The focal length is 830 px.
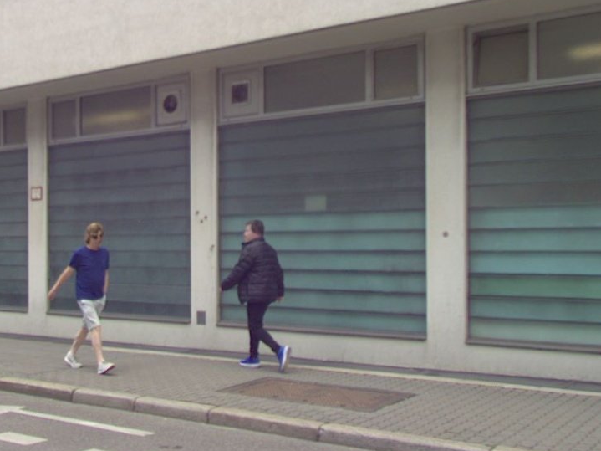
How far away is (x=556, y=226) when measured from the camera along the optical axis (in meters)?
9.21

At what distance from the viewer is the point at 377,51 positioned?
1027 cm

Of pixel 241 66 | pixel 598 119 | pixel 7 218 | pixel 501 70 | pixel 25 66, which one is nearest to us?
pixel 598 119

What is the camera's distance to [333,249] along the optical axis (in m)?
10.4

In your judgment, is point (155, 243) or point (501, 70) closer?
point (501, 70)

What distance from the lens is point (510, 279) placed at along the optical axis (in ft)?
30.9

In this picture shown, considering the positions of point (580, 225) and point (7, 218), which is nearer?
point (580, 225)

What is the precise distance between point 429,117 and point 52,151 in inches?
248

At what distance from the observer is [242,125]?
1112 cm

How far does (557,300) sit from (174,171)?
5.25 metres

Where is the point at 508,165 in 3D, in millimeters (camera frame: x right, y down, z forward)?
(2156, -621, 9392)

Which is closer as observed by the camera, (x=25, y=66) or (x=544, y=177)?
(x=544, y=177)

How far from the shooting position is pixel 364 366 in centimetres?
988

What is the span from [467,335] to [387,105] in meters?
2.71

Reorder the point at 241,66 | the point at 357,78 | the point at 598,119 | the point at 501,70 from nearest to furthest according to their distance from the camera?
1. the point at 598,119
2. the point at 501,70
3. the point at 357,78
4. the point at 241,66

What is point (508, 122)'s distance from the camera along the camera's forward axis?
30.8 ft

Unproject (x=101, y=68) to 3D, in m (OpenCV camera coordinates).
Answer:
(-2.70, -2.08, 11.09)

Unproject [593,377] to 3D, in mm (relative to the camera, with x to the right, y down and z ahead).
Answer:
(2850, 1473, 8892)

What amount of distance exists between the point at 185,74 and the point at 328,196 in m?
2.80

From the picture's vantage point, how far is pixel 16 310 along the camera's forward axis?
43.5ft

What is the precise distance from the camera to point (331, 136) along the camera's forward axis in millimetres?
10365

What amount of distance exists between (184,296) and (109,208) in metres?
1.77

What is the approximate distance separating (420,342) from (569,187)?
2.25 meters
